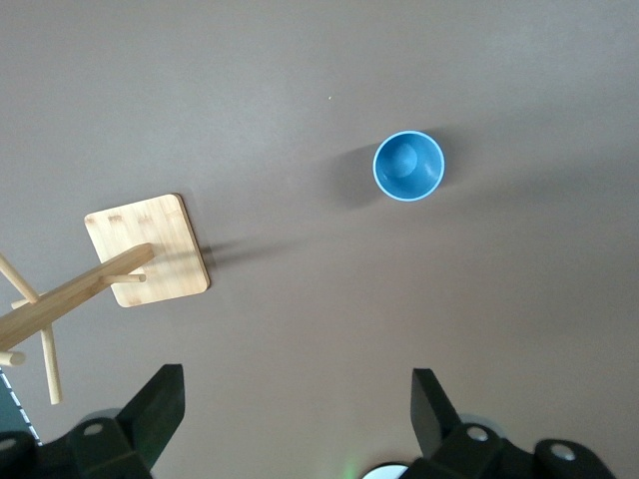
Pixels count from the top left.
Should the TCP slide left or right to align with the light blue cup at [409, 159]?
Relative to my fingers, the light blue cup at [409, 159] is on my right.
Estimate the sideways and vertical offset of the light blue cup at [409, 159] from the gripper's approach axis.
In the gripper frame, pointing the fingers straight at the light blue cup at [409, 159] calls for a shift of 0.13 metres right and 0.15 metres up.
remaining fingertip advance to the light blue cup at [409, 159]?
Along where the gripper points, the separation between its tips and the light blue cup at [409, 159] is 0.38 metres.
